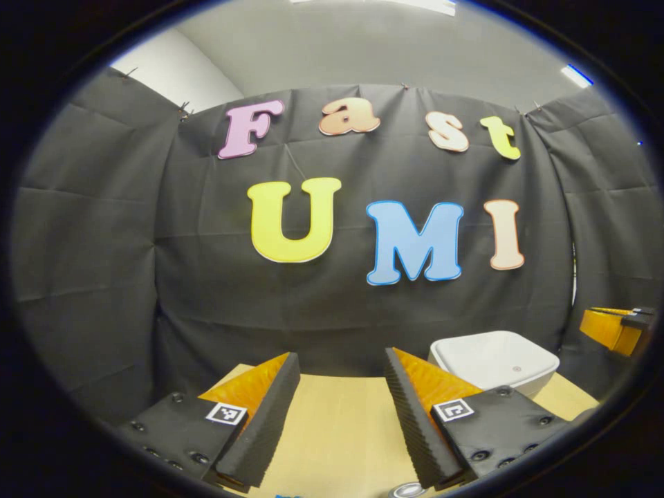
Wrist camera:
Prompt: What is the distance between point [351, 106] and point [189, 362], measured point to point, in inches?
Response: 56.0

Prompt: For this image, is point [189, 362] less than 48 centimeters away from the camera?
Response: nope

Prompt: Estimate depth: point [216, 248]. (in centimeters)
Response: 71.5

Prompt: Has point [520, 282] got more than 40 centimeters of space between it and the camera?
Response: yep

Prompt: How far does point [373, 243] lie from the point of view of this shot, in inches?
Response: 26.2

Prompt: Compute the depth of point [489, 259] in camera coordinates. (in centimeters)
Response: 61.4

